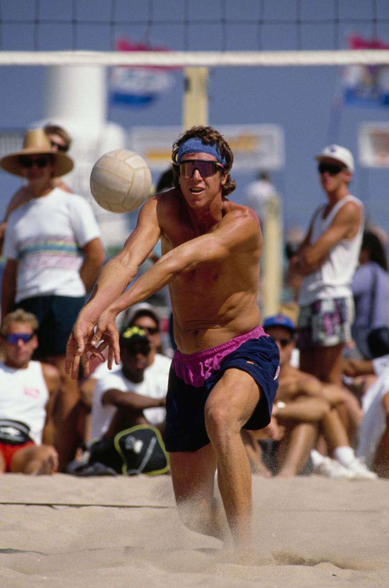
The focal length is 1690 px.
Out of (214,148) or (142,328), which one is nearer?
(214,148)

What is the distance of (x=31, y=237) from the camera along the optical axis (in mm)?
10948

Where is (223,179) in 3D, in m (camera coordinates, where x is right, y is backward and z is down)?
(0.12, -7.18, -0.48)

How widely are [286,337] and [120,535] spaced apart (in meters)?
4.12

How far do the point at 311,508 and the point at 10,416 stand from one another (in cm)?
274

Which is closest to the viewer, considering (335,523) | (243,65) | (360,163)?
(335,523)

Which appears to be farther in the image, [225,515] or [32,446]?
[32,446]

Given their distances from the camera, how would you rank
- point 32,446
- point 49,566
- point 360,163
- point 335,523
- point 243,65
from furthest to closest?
point 360,163 > point 243,65 > point 32,446 > point 335,523 > point 49,566

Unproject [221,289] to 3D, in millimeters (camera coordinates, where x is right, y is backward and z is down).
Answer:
(115, -7117, -20)

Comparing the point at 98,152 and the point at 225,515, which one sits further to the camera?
the point at 98,152

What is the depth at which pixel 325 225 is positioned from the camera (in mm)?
11592

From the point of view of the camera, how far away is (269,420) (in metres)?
6.96

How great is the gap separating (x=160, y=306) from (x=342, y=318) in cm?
1159

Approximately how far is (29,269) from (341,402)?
2292 mm

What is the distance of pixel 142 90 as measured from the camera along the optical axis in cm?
4560

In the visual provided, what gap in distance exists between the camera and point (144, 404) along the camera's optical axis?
11290 millimetres

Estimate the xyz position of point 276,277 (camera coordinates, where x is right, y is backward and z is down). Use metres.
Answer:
(0.99, -20.33, -0.20)

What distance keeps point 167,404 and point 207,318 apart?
1.54 feet

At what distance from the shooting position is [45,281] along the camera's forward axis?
1089 centimetres

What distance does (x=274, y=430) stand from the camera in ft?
32.6

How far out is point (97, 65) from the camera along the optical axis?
12.4 m

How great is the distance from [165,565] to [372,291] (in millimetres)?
8554

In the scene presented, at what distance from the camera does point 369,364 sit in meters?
13.2
